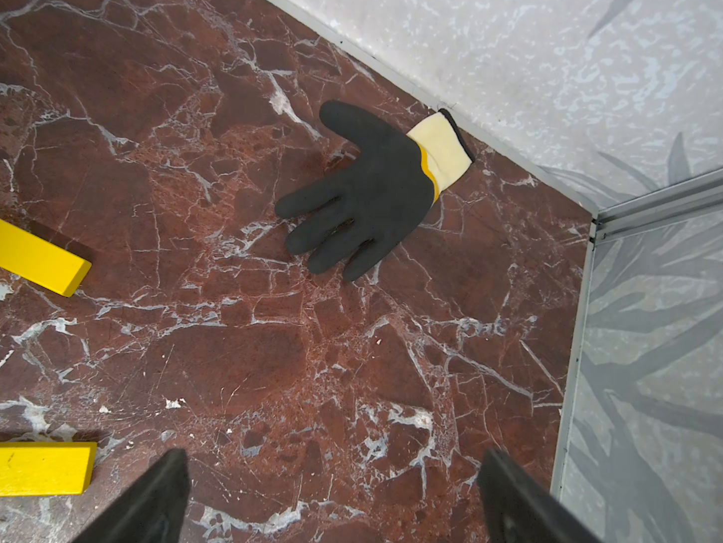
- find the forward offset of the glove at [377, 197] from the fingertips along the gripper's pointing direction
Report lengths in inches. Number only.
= 11
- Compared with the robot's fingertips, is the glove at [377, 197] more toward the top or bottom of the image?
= top
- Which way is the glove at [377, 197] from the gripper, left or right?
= right
